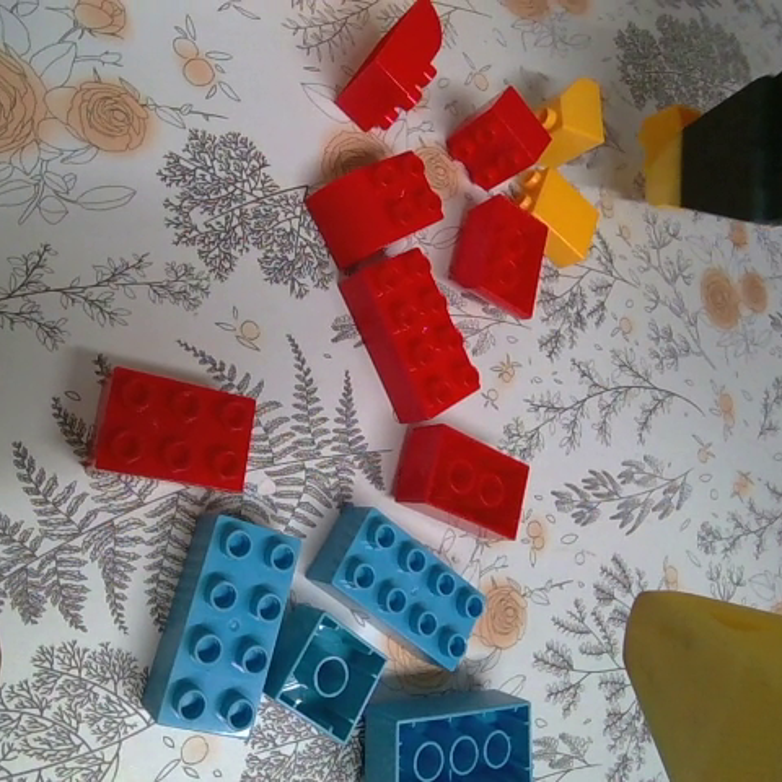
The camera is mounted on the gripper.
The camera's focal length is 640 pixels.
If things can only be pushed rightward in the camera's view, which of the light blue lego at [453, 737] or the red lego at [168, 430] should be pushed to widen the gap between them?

The light blue lego.

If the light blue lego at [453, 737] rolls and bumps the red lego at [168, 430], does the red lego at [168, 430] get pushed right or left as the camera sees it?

Left.

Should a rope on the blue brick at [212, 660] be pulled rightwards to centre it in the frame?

Yes.

